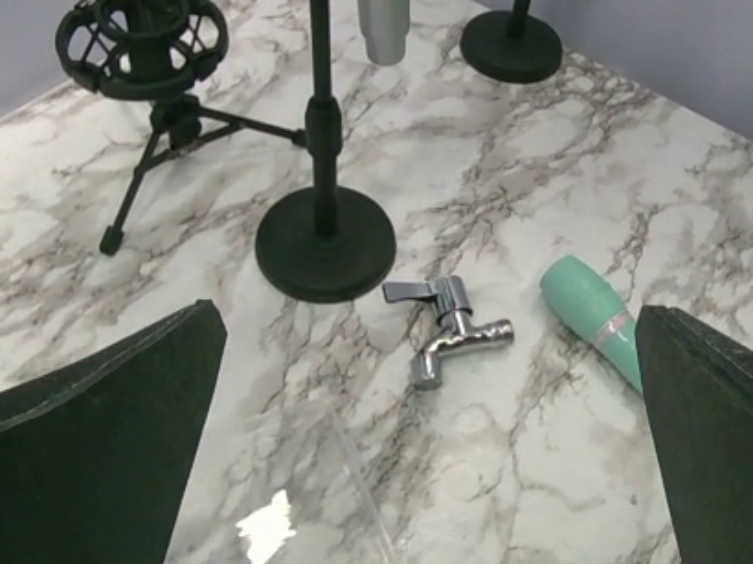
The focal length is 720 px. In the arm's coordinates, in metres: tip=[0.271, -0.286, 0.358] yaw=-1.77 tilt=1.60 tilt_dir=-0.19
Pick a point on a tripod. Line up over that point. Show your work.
Tripod: pixel (144, 45)
Where the gripper would land: below the picture
Error right in the picture: about -0.161 m
Error up in the picture: about 0.268 m
Picture right, in the arm's axes = (cos(yaw), sin(yaw)) = (cos(-1.77), sin(-1.77)) = (-0.198, -0.980)
Picture up, in the arm's axes = (-sin(yaw), cos(yaw)) = (0.980, -0.198)
Move = error right * picture right + error up * picture up = -0.161 * (-0.198, -0.980) + 0.268 * (0.980, -0.198) = (0.295, 0.105) m
Target = tip + move = (0.271, -0.286) + (0.295, 0.105) = (0.566, -0.181) m
Length of the move = sqrt(0.295^2 + 0.105^2) = 0.313 m
Lined up already (within 0.02 m)? 0.313 >= 0.02, so no
